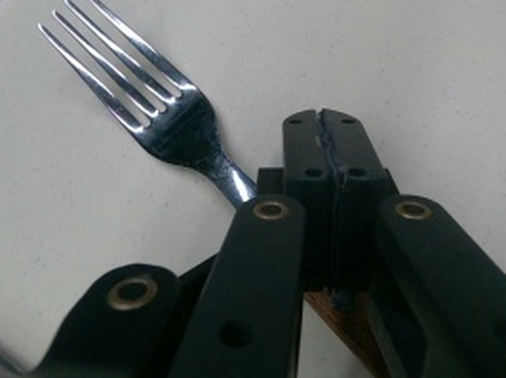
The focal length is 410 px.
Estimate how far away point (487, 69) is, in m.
0.11
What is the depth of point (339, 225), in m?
0.08
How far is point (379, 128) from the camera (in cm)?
11.2
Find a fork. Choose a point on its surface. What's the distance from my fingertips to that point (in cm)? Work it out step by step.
Where the fingertips would meet: pixel (309, 145), depth ≈ 10.8 cm
Fork: pixel (177, 130), depth ≈ 12.4 cm
Forward = object depth − fingertip depth = 12.4 − 10.8 = 1.6 cm
Right of the fingertips ≈ -3.9 cm
Down from the fingertips ≈ -0.5 cm
Distance = √(forward² + right² + down²) = √(1.6² + (-3.9)² + (-0.5)²) = 4.2 cm
